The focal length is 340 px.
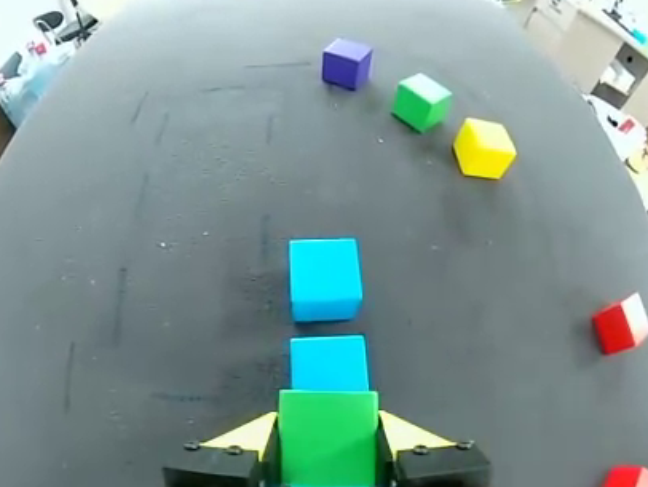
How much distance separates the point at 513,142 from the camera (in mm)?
247

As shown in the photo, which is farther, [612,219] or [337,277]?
[612,219]

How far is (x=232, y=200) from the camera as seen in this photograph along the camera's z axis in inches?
7.82

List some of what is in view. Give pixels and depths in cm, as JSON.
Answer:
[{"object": "green cube", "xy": [329, 441], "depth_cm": 9.1}]

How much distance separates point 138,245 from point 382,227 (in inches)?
5.76

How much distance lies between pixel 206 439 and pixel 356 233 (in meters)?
0.136

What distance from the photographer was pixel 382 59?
0.950 feet

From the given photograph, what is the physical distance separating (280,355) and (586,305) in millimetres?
206

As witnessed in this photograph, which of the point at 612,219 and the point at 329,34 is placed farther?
the point at 329,34

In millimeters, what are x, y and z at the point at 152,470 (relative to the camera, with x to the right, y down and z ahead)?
(-87, 108, 122)

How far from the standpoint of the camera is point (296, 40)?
0.987 feet

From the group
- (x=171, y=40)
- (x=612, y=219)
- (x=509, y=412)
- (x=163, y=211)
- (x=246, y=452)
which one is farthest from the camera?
(x=171, y=40)

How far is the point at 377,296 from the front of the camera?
17.3cm

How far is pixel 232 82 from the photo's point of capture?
0.854 feet

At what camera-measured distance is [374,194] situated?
0.206 meters

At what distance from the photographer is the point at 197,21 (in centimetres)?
33.6

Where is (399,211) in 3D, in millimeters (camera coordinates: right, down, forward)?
(46, -20, 200)

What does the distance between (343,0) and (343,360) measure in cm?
45.4
